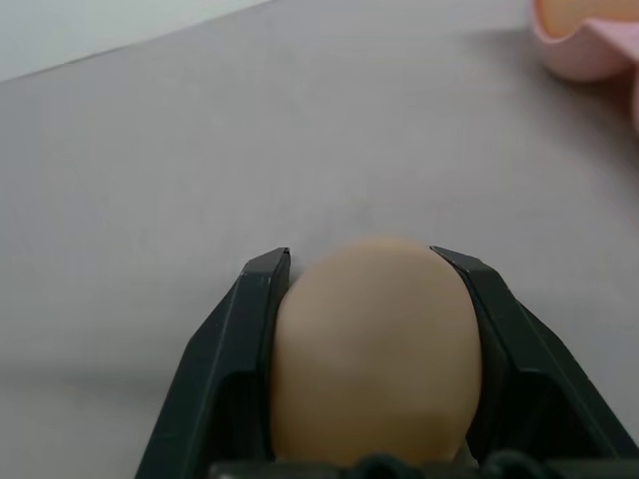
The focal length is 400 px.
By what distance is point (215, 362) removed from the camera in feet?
0.198

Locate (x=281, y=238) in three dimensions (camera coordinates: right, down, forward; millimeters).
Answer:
(-11, -1, 111)

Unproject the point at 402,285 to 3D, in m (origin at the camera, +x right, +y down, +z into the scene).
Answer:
(0.015, 0.008, 0.070)

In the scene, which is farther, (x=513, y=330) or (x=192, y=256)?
(x=192, y=256)

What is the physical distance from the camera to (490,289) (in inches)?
2.90

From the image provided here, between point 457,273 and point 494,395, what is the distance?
0.074 ft

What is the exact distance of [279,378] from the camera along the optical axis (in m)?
0.066

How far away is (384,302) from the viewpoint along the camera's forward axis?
2.66 inches

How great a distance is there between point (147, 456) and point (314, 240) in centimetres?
6.8

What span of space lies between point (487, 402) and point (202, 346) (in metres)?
0.048

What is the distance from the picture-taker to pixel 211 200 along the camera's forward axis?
122 millimetres

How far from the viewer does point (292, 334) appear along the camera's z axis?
6.8cm

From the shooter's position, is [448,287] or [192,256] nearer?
[448,287]

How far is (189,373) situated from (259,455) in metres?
0.018

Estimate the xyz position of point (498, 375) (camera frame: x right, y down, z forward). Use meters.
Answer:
(0.028, 0.021, 0.062)

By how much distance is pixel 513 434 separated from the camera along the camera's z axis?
63mm

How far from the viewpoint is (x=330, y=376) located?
2.50 inches

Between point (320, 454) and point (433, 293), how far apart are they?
0.107ft

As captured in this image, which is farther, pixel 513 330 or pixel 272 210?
pixel 272 210

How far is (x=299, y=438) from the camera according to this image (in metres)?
0.063
